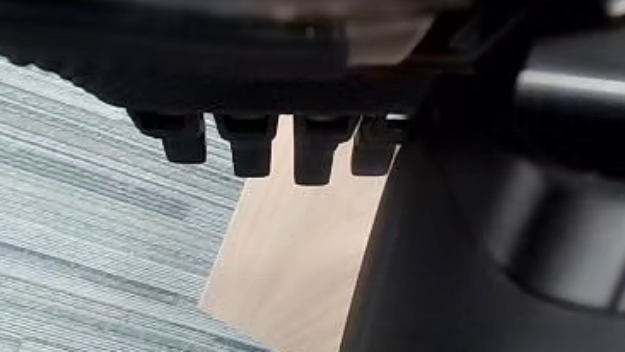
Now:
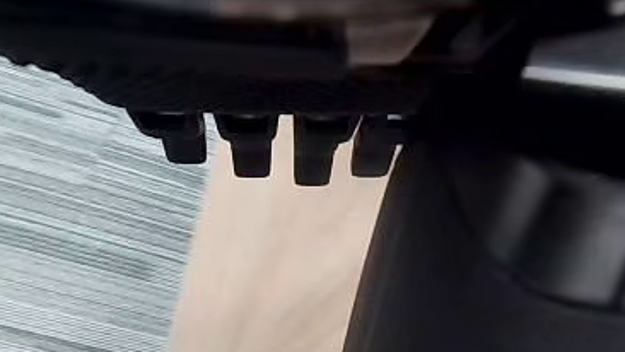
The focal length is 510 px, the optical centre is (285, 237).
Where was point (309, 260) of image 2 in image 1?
[346, 248]
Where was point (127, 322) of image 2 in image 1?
[166, 258]
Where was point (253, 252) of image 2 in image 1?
[294, 234]
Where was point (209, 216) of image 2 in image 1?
[255, 201]
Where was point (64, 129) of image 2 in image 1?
hidden
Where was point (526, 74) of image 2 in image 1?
on the gripper
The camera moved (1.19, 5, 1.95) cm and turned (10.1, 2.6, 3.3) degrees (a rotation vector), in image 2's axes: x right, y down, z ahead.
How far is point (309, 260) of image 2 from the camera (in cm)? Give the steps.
In image 1: (346, 248)
Lens distortion: small
Corrected for the turn = (346, 248) rotated by (-10.1, -2.6, -3.3) degrees = (327, 336)
Shift in y = 336 − 260 = 76 px
Pixels from centre = 336 − 237 = 99 px
Depth = (focal length × move down − pixels from centre × move ahead) ÷ shift = (510 × 5 − 99 × 1.95) ÷ 76 = (2550 − 193.05) ÷ 76 = 2356.95 ÷ 76 = 31.0 cm
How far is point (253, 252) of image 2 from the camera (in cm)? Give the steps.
In image 1: (294, 234)
Lens distortion: small
Corrected for the turn = (294, 234) rotated by (-10.1, -2.6, -3.3) degrees = (273, 325)
Shift in y = 325 − 252 = 73 px
Pixels from centre = 325 − 237 = 88 px
Depth = (focal length × move down − pixels from centre × move ahead) ÷ shift = (510 × 5 − 88 × 1.95) ÷ 73 = (2550 − 171.6) ÷ 73 = 2378.4 ÷ 73 = 32.6 cm
